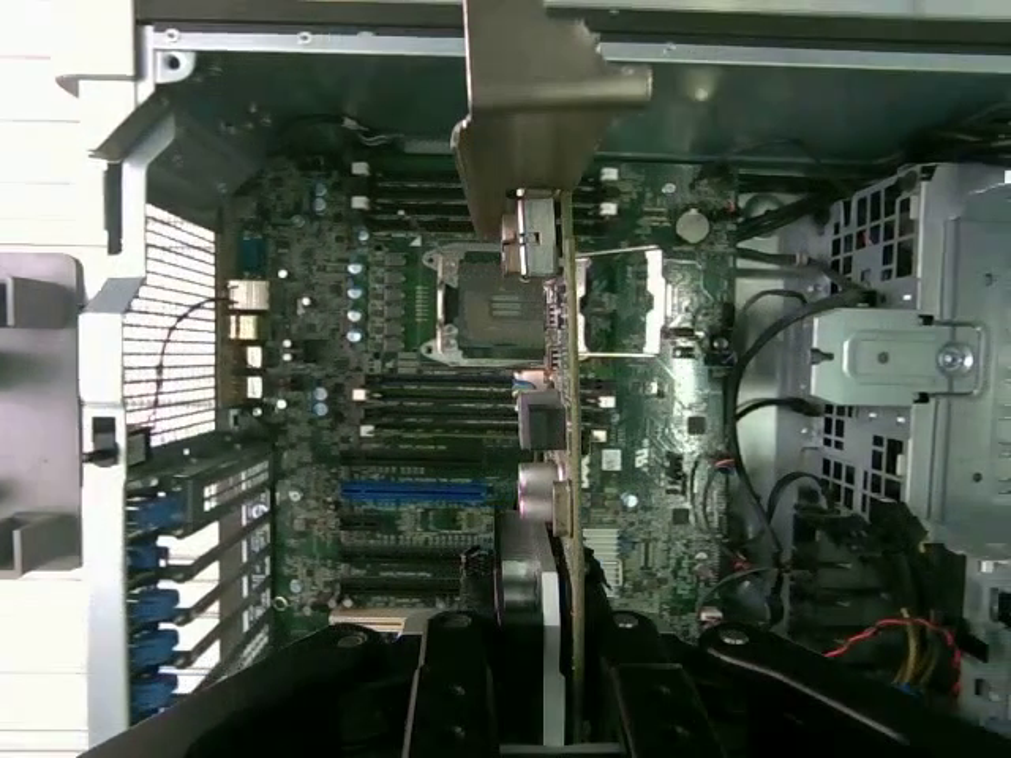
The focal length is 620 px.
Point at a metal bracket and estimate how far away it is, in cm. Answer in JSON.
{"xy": [875, 356], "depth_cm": 30.7}
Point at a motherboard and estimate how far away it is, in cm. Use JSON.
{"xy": [402, 351], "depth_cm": 38.6}
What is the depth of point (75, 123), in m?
0.397
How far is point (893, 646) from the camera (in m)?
0.318
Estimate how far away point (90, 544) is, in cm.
24.0
